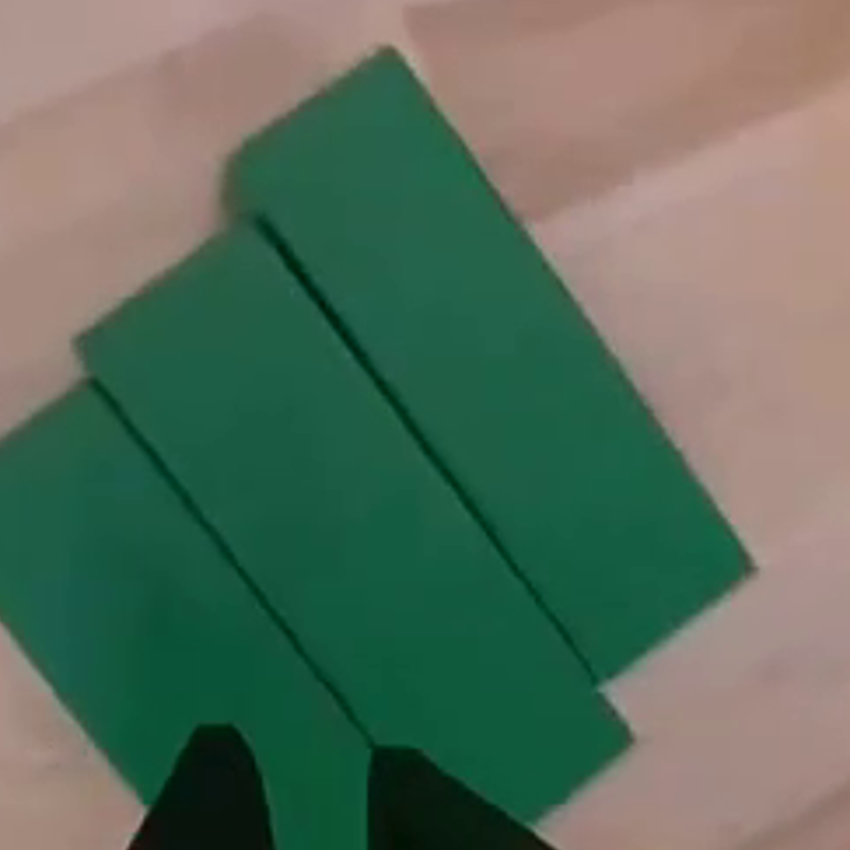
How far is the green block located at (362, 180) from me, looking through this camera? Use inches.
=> It's about 5.2 in away.
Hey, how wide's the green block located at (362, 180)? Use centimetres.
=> That'd be about 2.4 cm.
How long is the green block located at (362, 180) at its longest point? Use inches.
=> Maybe 3.0 in.
